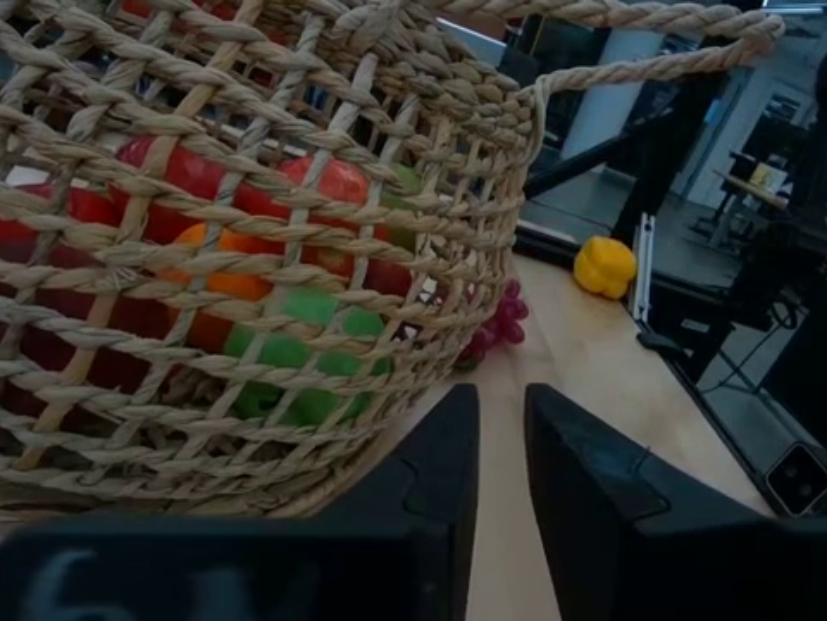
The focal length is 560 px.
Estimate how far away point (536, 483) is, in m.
0.095
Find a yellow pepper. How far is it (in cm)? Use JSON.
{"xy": [603, 259], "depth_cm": 71.6}
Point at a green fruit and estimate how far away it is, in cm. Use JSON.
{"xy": [309, 304], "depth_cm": 21.2}
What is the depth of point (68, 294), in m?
0.184
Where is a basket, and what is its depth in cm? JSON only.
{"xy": [340, 144], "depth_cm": 19.7}
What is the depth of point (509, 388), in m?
0.428
